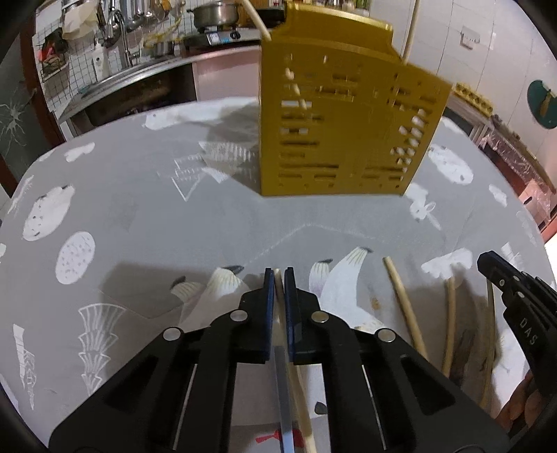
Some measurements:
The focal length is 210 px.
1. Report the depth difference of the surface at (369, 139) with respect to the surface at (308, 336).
8.0 cm.
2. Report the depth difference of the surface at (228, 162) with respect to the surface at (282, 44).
12.0 cm.
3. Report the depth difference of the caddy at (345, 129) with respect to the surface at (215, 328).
7.5 cm.
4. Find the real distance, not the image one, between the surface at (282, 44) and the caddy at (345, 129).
The distance is about 7.6 cm.
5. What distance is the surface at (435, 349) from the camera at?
The depth is 10.8 cm.
